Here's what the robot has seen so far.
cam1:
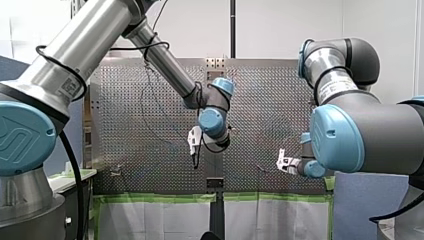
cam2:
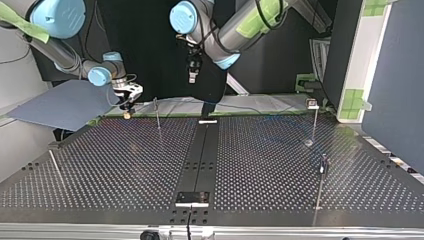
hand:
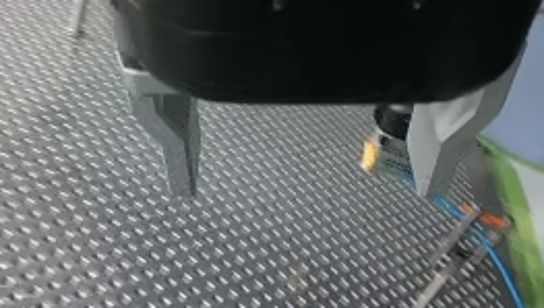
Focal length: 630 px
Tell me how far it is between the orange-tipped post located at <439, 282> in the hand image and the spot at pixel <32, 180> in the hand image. about 34.2 cm
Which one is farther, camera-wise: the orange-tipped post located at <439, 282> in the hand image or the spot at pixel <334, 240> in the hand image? the spot at pixel <334, 240> in the hand image
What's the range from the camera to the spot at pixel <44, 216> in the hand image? about 50.5 cm
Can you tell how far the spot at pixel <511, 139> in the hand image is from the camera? about 96.9 cm
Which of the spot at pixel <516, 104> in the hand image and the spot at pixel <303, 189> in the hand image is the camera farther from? the spot at pixel <516, 104> in the hand image
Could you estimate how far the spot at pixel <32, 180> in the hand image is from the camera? about 52.9 cm
